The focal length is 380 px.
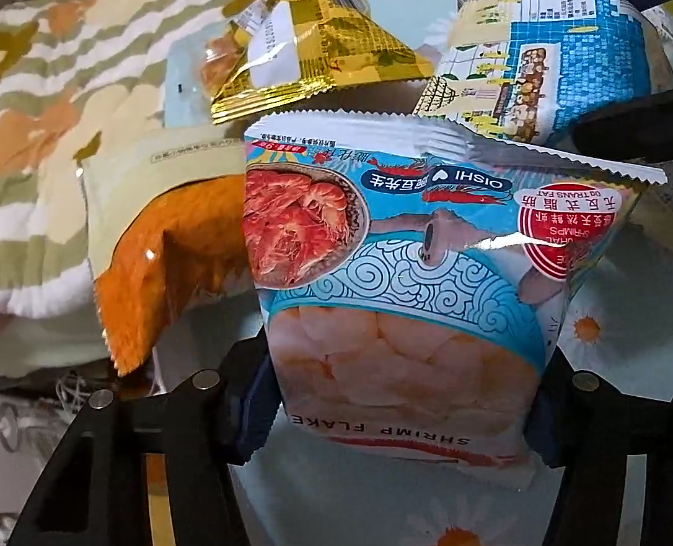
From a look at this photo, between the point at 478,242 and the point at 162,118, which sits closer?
the point at 478,242

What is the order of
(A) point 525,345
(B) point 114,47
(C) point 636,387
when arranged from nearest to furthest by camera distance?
1. (A) point 525,345
2. (C) point 636,387
3. (B) point 114,47

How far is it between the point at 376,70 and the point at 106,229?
122mm

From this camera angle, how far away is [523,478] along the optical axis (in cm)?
12.8

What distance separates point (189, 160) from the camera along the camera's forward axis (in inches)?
5.03

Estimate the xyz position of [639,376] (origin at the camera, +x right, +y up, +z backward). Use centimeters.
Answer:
(13.7, -5.7, -13.4)

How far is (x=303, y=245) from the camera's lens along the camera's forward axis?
0.089 meters

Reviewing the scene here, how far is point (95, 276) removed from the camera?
127 millimetres

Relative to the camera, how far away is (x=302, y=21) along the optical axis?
0.427ft

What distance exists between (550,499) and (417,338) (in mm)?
123

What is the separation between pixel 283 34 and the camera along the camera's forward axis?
0.429 feet

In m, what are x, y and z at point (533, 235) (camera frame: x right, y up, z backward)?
(0.040, 0.007, -0.070)

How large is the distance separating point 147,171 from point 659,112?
0.550 feet

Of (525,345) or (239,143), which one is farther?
(239,143)

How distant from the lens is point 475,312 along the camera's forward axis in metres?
0.073

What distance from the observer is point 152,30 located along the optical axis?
57.5 centimetres

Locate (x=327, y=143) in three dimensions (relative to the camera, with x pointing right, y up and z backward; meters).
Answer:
(-0.003, 0.035, -0.101)

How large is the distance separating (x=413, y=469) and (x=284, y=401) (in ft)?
0.263

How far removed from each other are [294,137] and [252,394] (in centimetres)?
7.1

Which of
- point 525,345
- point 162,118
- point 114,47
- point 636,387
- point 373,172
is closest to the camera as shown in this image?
point 525,345

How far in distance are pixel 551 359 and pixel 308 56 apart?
0.133 m

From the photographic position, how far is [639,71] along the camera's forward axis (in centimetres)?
8.2

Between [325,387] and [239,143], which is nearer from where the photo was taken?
[325,387]
